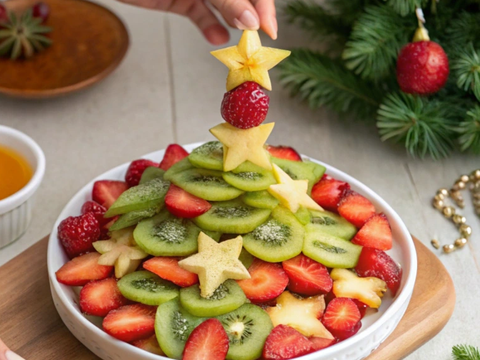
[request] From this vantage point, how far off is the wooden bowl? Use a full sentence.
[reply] The z-distance from the camera to the wooden bowl is 116.0 centimetres.
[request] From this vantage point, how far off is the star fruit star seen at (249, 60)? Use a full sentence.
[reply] The z-distance from the camera to the star fruit star seen at (249, 60) is 85.7 centimetres.
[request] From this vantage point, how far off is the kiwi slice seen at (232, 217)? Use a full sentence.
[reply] The z-distance from the camera to the kiwi slice seen at (232, 217) is 86.4 centimetres.
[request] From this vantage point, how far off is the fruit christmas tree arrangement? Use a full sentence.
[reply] The z-distance from the camera to the fruit christmas tree arrangement is 84.8 centimetres.
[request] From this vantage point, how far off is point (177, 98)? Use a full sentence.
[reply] The z-distance from the camera to point (177, 98) is 117.9 centimetres.
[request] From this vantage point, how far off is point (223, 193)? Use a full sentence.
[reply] The z-distance from the camera to point (223, 193) is 86.2 centimetres.
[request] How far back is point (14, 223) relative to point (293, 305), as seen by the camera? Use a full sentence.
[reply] Subtracting the depth of point (293, 305) from that of point (14, 223) gives 14.4 centimetres.
